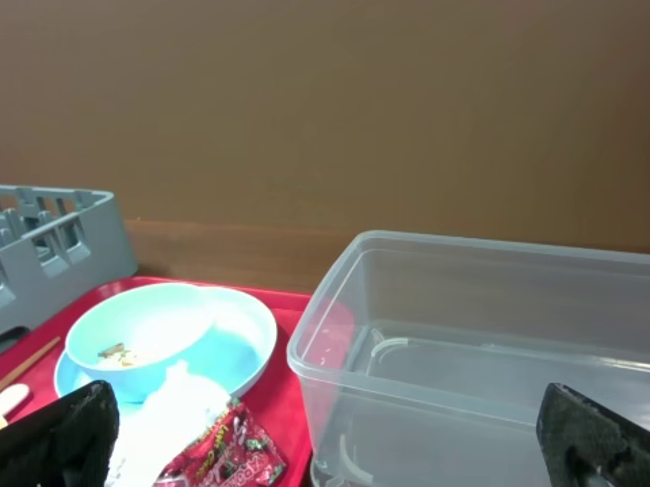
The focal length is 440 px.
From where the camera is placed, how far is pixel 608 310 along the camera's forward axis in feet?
1.132

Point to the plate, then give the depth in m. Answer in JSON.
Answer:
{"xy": [232, 355], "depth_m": 0.384}

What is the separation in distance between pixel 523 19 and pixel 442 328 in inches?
13.93

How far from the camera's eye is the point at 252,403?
0.338m

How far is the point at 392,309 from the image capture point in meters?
0.409

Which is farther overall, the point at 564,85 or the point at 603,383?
the point at 564,85

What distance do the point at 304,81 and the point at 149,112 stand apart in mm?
237

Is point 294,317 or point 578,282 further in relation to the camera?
point 294,317

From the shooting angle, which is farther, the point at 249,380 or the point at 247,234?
the point at 247,234

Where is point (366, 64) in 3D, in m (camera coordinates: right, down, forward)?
(0.051, -0.221, 0.538)

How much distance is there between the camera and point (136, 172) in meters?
0.683

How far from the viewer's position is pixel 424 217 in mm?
605

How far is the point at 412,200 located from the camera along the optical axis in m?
0.599

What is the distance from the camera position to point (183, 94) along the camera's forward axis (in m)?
0.609

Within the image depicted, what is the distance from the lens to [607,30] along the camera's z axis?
46.5cm

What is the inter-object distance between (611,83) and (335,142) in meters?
0.327

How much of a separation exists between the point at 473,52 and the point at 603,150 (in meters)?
0.194

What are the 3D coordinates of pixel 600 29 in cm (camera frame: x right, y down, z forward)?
(29.7, -23.1, 46.6)
